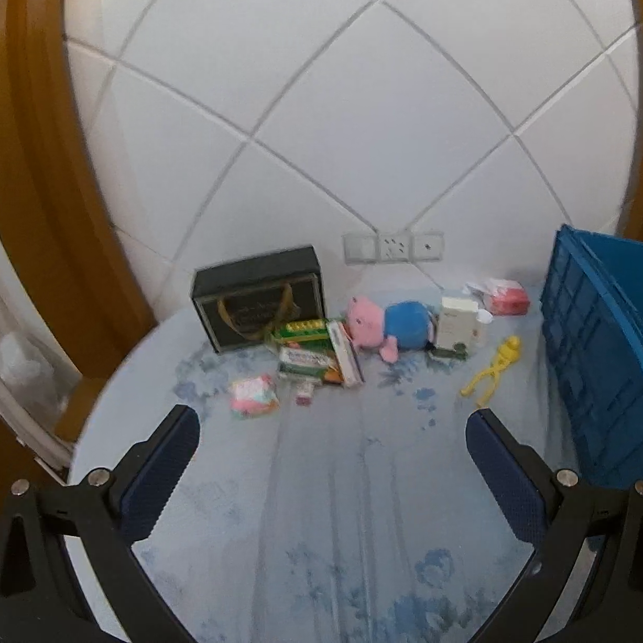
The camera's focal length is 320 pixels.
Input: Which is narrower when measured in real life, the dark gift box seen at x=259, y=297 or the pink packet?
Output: The pink packet
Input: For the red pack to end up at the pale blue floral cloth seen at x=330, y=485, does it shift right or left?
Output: Left
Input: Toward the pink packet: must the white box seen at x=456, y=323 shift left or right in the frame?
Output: Left
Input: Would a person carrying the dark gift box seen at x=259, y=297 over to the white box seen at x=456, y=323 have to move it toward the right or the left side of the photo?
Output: Right
